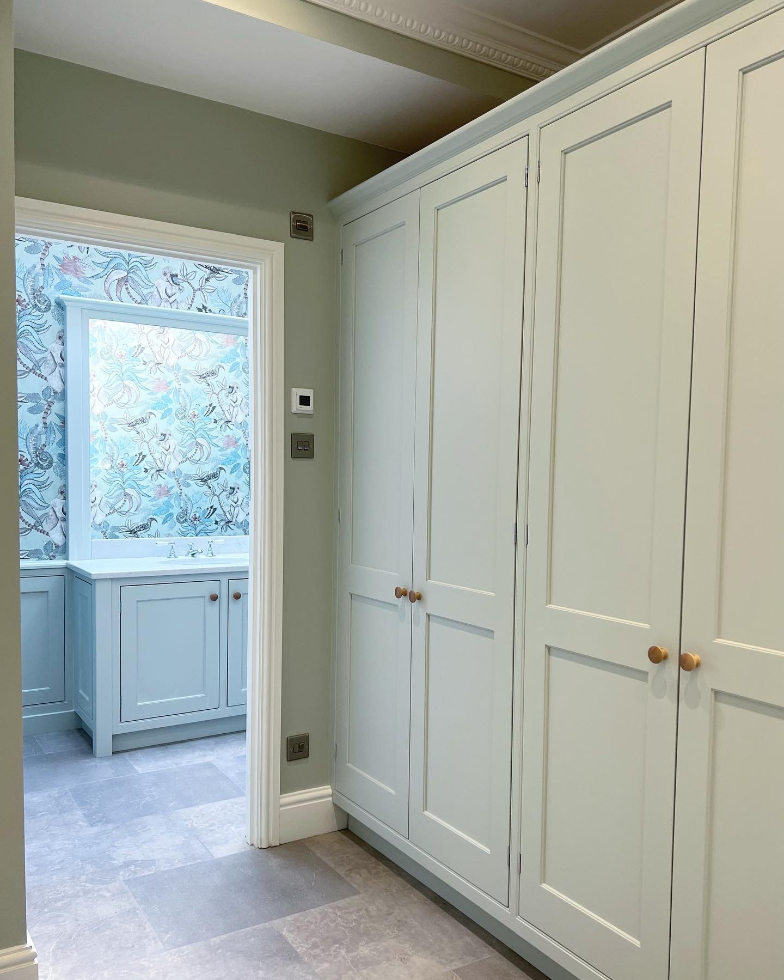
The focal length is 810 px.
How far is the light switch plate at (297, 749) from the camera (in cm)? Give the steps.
Edges: (298, 733), (298, 760)
Real size ≈ 9.9 cm
Apparent size = 760 − 733 = 27 px
Depth = focal length × real size ÷ apparent size = 810 × 9.9 ÷ 27 = 297.0 cm
